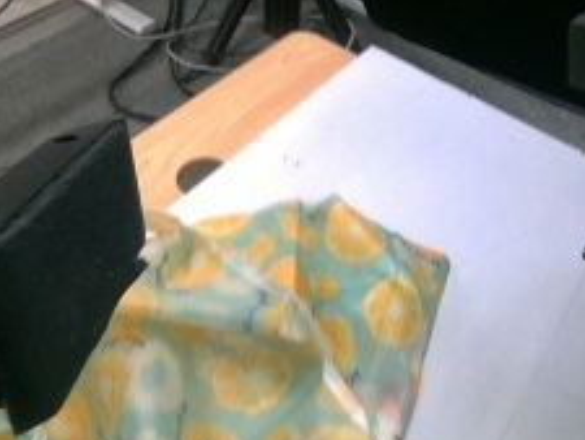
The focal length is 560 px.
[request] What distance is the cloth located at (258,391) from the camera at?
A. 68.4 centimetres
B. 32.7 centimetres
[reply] B
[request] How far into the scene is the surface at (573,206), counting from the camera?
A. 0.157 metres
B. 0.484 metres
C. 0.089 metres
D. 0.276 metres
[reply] B
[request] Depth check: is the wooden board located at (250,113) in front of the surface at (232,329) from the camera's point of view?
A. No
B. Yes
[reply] A
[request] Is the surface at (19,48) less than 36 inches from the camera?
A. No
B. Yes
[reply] A
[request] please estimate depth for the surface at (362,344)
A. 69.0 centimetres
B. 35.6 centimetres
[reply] B
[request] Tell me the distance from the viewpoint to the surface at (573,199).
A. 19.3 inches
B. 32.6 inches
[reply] A
